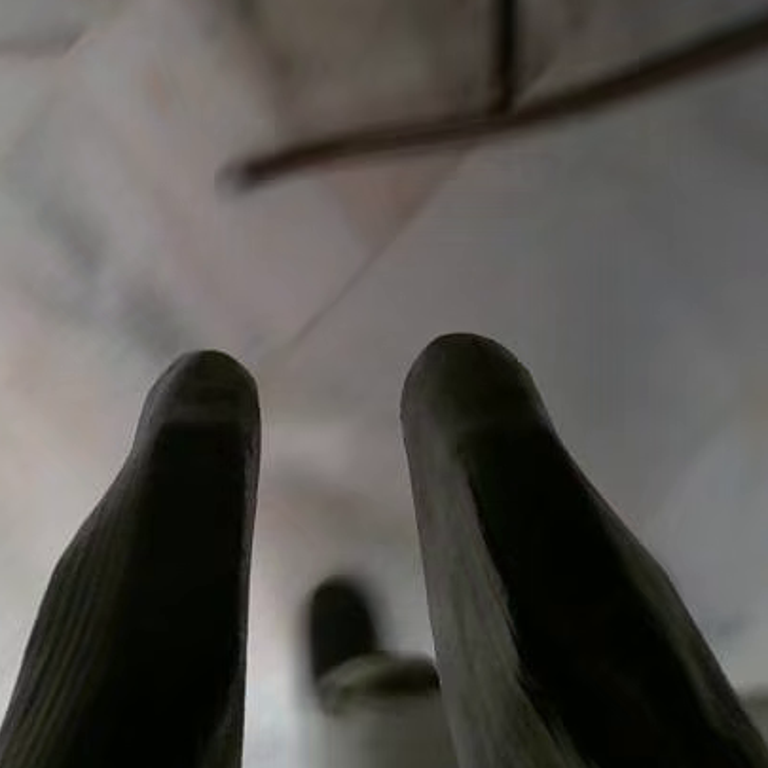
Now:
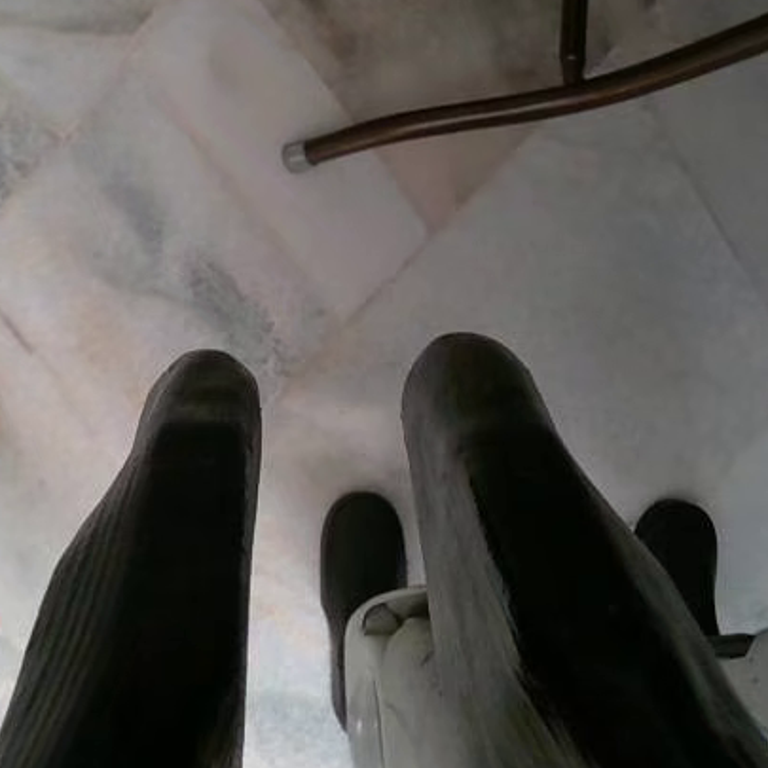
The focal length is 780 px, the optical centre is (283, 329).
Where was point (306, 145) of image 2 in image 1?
[246, 165]
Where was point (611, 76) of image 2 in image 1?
[544, 96]
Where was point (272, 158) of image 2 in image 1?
[210, 180]
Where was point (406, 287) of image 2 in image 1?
[348, 310]
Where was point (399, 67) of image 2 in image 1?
[336, 88]
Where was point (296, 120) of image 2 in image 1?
[235, 140]
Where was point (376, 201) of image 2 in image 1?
[316, 225]
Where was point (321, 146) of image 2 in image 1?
[263, 166]
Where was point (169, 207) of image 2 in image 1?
[105, 234]
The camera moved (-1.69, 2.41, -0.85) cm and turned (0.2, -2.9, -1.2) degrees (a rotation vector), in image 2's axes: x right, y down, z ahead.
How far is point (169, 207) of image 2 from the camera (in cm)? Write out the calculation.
In image 1: (105, 234)
Lens distortion: small
With the camera's turn undone = (105, 234) rotated by (-0.2, 2.9, 1.2) degrees = (148, 234)
Disparity in y = 234 - 207 = 27 px
Pixels from centre = 234 - 329 = -95 px
Depth = (focal length × move down - pixels from centre × move ahead) / disparity = (780 × 2.41 - (-95) × (-0.85)) / 27 = (1879.8 - 80.75) / 27 = 1799.05 / 27 = 66.6 cm
